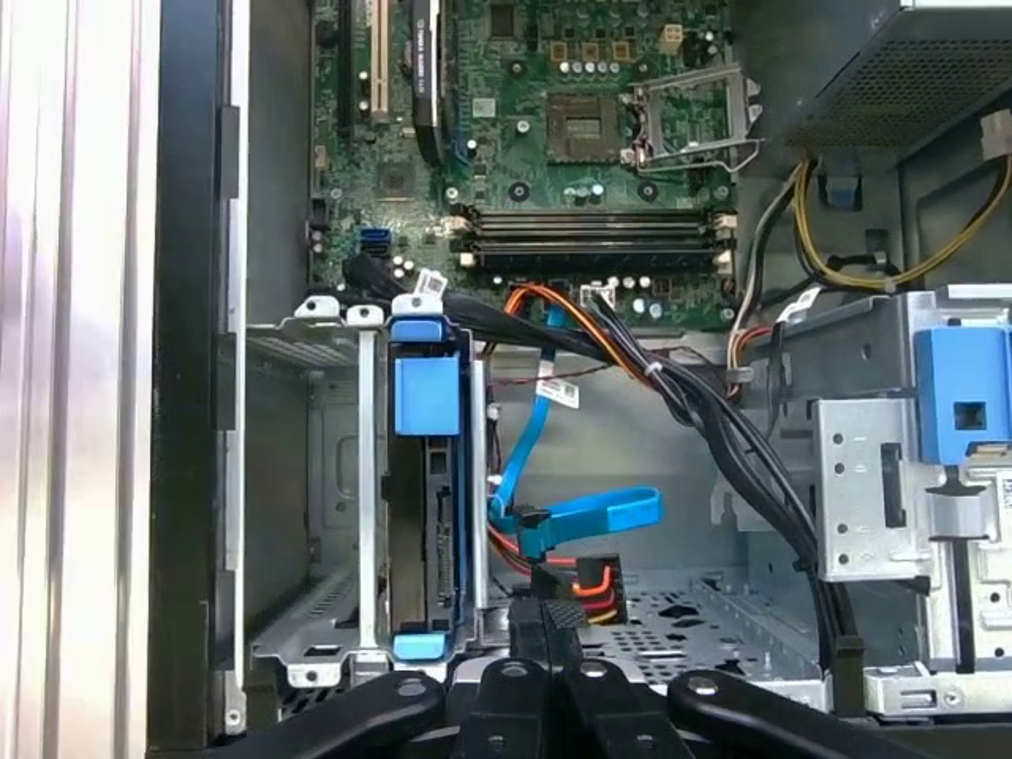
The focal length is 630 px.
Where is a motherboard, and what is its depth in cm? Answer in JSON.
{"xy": [503, 143], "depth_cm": 36.5}
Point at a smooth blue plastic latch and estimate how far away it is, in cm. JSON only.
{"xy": [965, 370], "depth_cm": 20.4}
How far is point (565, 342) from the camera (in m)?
0.303
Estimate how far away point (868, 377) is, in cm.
23.9
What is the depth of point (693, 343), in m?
0.370
